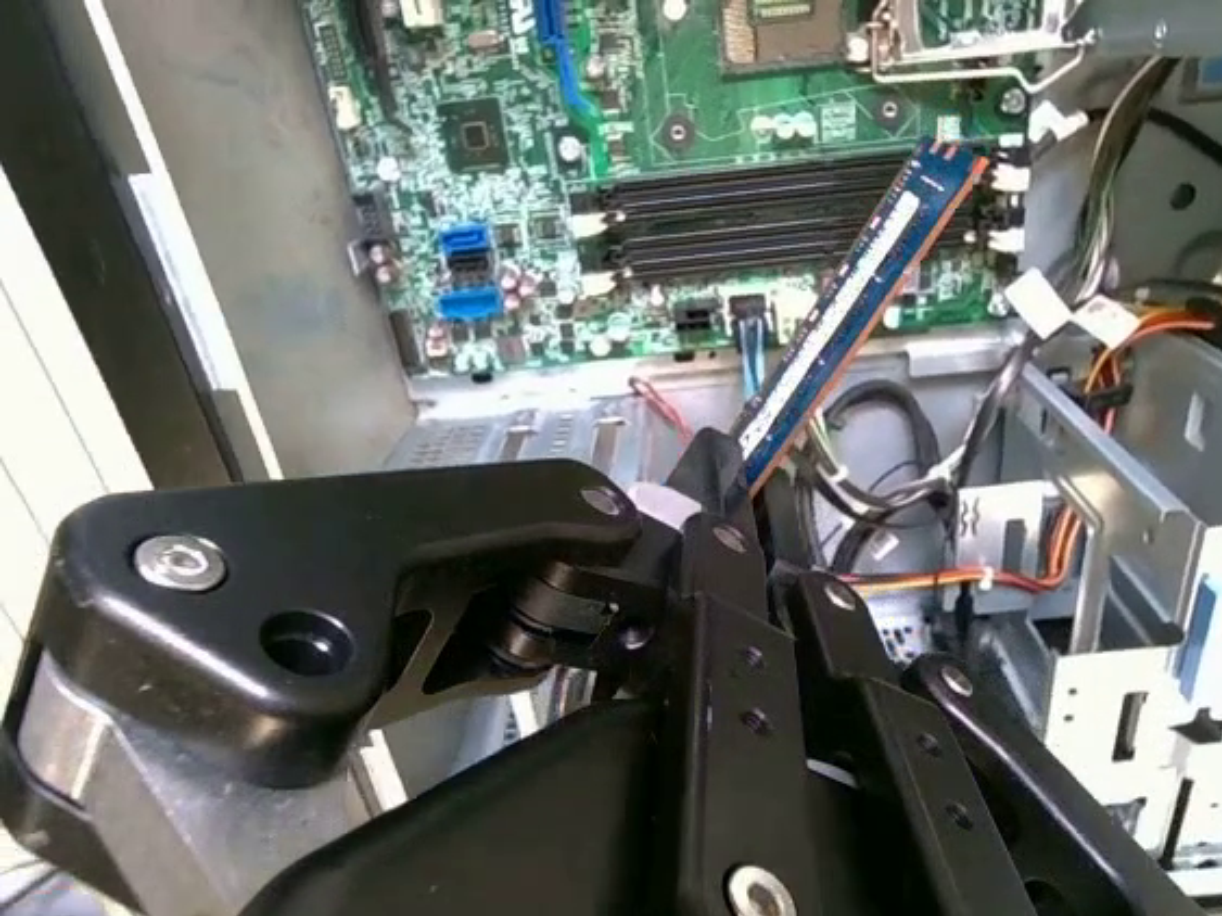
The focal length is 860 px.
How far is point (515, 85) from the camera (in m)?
0.296
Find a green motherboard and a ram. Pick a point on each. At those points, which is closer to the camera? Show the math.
Green motherboard: at (502, 153), depth: about 30.6 cm
Ram: at (858, 294), depth: about 13.9 cm
Depths: 13.9 < 30.6
Closer to the camera: ram
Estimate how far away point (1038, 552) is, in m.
0.346
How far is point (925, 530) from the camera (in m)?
0.383
